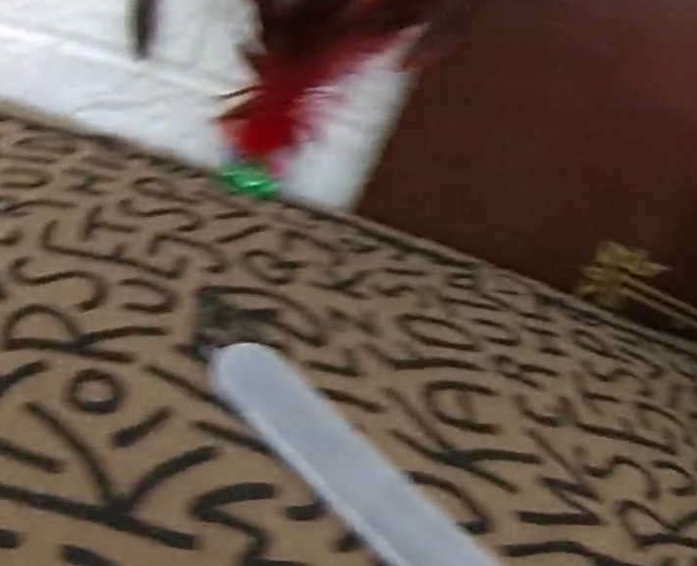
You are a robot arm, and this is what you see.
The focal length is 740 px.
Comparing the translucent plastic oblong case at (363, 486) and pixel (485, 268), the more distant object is pixel (485, 268).
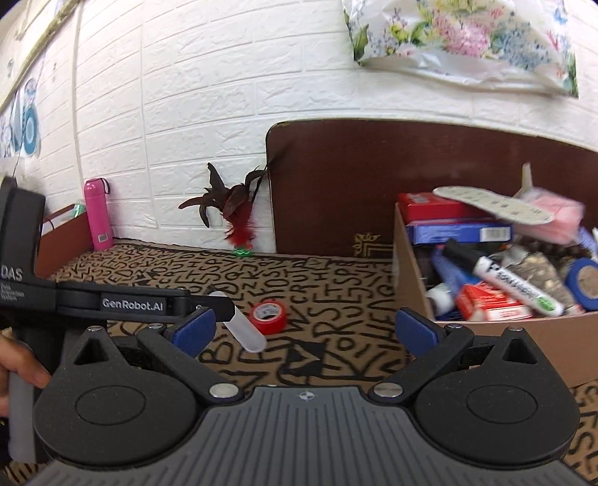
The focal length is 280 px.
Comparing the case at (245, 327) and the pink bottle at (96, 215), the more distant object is the pink bottle.
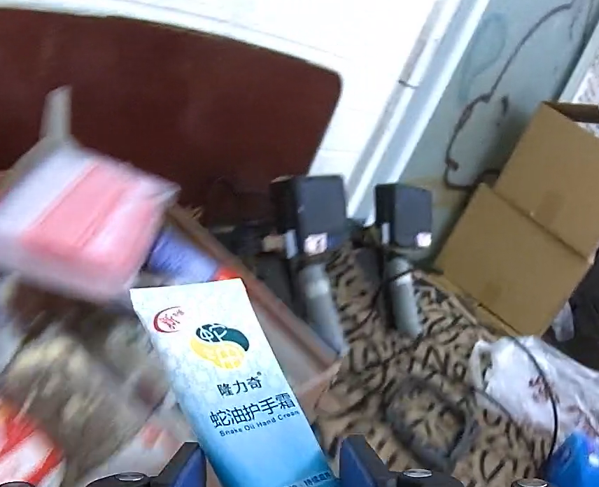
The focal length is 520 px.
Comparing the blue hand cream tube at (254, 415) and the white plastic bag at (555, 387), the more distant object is the white plastic bag.
